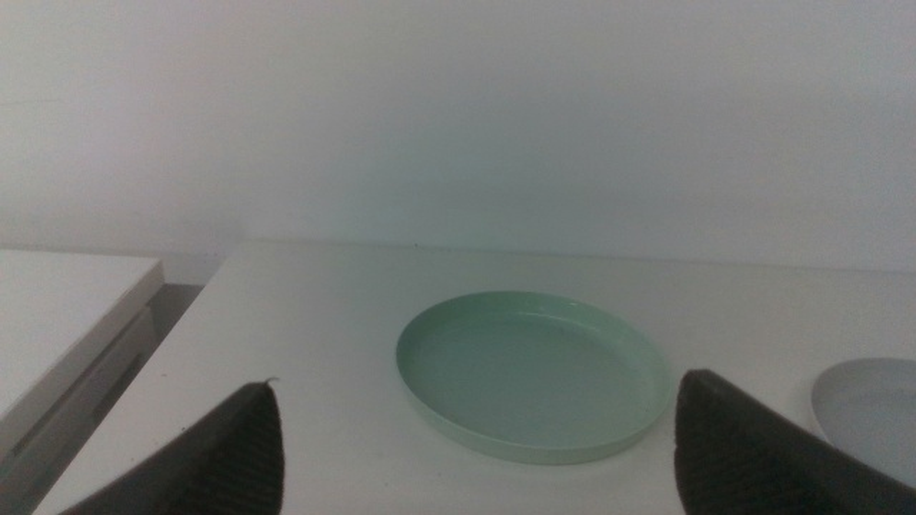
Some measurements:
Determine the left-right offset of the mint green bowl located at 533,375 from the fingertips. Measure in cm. Right: 5.1 cm.
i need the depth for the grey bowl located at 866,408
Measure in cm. ~44.6 cm.
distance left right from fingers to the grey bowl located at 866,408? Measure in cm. Right: 27.7 cm.
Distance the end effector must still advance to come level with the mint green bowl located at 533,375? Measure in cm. ~30.4 cm.
